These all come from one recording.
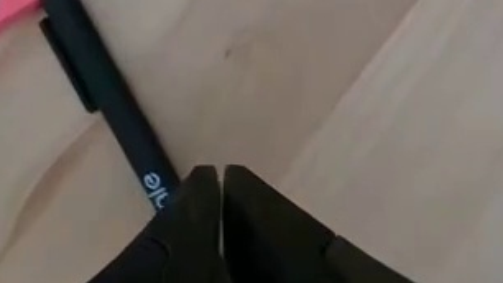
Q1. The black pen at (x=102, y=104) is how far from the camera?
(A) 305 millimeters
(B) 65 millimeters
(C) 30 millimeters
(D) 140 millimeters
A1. (D) 140 millimeters

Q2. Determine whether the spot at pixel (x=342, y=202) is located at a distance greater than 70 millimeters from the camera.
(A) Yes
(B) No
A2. (A) Yes

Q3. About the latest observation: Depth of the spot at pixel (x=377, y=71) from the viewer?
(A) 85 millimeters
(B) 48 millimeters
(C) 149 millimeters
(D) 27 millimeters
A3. (C) 149 millimeters

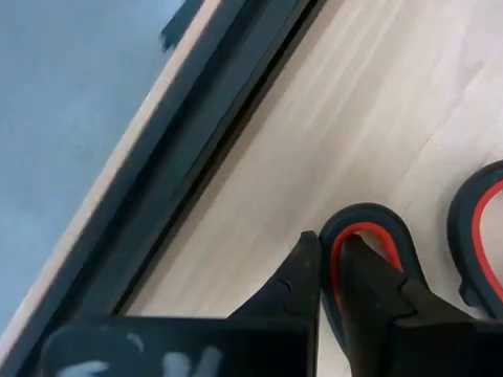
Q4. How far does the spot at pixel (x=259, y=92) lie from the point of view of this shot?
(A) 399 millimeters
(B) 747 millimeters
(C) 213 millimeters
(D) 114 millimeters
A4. (D) 114 millimeters

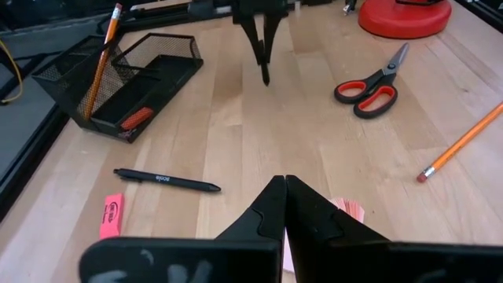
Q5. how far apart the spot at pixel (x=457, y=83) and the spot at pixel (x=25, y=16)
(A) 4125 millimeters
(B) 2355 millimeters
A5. (A) 4125 millimeters

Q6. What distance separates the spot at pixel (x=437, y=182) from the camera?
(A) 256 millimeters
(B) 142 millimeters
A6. (A) 256 millimeters

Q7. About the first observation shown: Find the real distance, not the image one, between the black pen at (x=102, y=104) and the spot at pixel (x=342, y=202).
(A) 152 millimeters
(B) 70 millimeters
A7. (B) 70 millimeters

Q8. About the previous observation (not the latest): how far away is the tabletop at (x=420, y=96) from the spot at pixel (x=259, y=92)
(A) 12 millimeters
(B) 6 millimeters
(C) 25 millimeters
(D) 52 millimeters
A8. (D) 52 millimeters

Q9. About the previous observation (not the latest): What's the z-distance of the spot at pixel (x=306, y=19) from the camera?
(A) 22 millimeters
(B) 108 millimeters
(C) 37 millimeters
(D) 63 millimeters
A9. (B) 108 millimeters

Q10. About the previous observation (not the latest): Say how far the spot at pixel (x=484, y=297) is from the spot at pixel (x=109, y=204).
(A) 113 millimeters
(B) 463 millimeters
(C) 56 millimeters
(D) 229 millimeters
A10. (A) 113 millimeters

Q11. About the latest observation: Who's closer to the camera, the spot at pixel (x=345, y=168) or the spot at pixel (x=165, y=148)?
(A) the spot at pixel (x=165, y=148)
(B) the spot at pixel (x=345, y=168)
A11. (B) the spot at pixel (x=345, y=168)

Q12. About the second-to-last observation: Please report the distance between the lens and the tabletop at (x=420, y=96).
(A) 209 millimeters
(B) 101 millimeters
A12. (B) 101 millimeters

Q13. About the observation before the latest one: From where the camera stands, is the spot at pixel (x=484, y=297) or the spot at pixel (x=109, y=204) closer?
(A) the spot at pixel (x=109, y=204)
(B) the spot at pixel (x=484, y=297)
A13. (B) the spot at pixel (x=484, y=297)

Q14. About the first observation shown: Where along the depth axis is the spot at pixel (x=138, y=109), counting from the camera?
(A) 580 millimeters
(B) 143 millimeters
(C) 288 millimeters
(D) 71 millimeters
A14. (B) 143 millimeters

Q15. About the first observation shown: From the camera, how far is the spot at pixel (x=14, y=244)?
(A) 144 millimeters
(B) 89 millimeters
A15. (A) 144 millimeters

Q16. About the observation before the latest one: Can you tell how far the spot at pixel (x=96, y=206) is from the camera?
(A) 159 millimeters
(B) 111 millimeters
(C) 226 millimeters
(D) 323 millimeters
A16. (B) 111 millimeters

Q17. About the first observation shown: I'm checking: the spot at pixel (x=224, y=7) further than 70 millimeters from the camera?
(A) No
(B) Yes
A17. (B) Yes

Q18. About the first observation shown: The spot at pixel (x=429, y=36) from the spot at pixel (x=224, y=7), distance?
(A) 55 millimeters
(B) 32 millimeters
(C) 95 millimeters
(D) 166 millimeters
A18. (A) 55 millimeters

